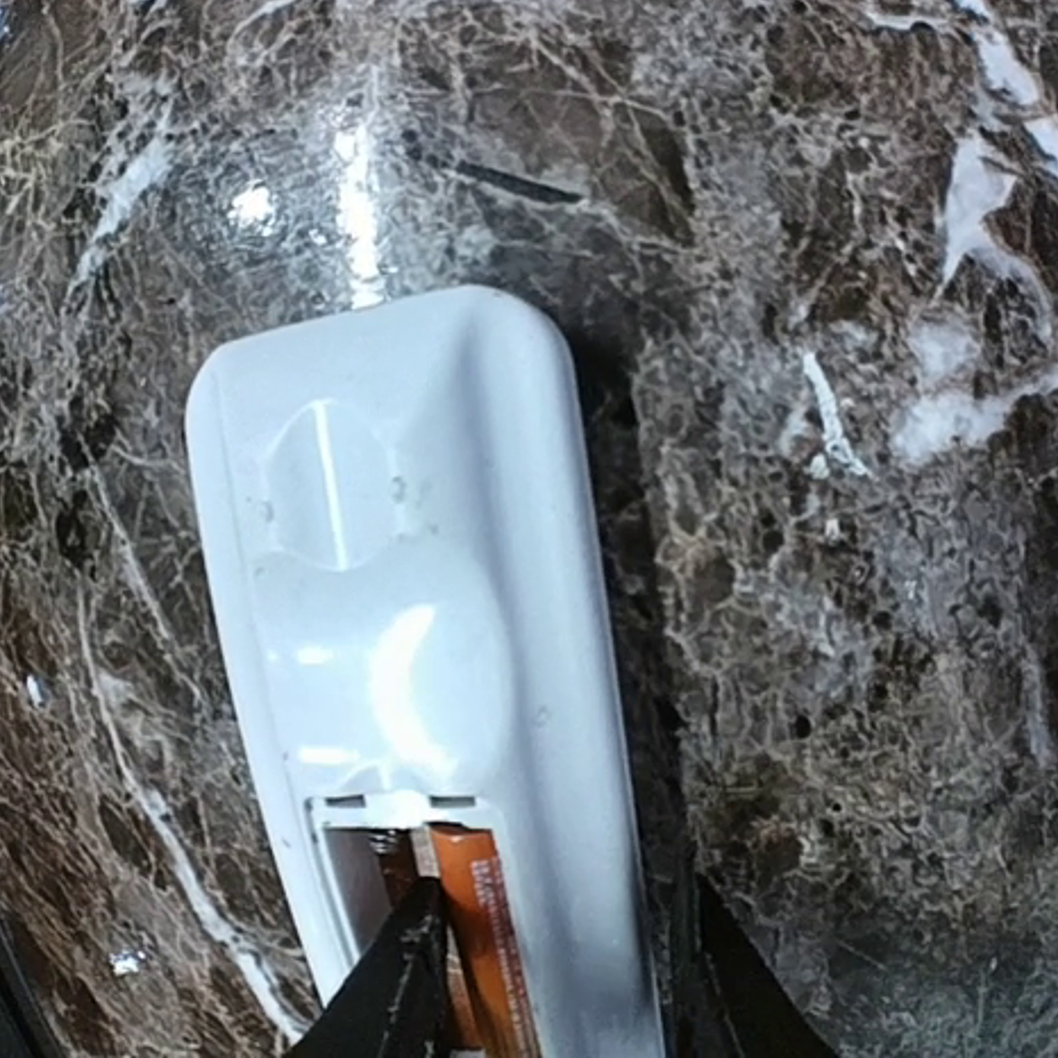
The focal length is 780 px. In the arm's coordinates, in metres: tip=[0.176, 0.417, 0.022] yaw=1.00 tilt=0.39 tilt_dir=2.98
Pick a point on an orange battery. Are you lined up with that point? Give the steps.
Orange battery: pixel (480, 934)
Going straight down, the gripper lands at: (558, 909)
Gap right in the image ≈ -0.007 m
Gap up in the image ≈ 0.002 m
Image right, in the arm's axes = (cos(yaw), sin(yaw)) = (cos(1.00), sin(1.00)) = (0.540, 0.841)
Image up, in the arm's axes = (-sin(yaw), cos(yaw)) = (-0.841, 0.540)
Move = gap right × image right + gap up × image up = -0.007 × (0.540, 0.841) + 0.002 × (-0.841, 0.540) = (-0.005, -0.005) m
Goal = tip + move = (0.176, 0.417) + (-0.005, -0.005) = (0.171, 0.412) m
Length of the move = √((-0.005)² + (-0.005)²) = 0.007 m
Lined up (within 0.02 m)? 0.007 < 0.02, so yes
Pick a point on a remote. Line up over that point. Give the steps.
Remote: pixel (555, 1002)
Going straight down, the gripper lands at: (558, 909)
Gap right in the image ≈ 0.002 m
Gap up in the image ≈ -0.008 m
Image right, in the arm's axes = (cos(yaw), sin(yaw)) = (cos(1.00), sin(1.00)) = (0.540, 0.841)
Image up, in the arm's axes = (-sin(yaw), cos(yaw)) = (-0.841, 0.540)
Move = gap right × image right + gap up × image up = 0.002 × (0.540, 0.841) + (-0.008) × (-0.841, 0.540) = (0.008, -0.003) m
Goal = tip + move = (0.176, 0.417) + (0.008, -0.003) = (0.184, 0.414) m
Length of the move = √(0.008² + (-0.003)²) = 0.009 m
Lined up already (within 0.02 m)? 0.009 < 0.02, so yes
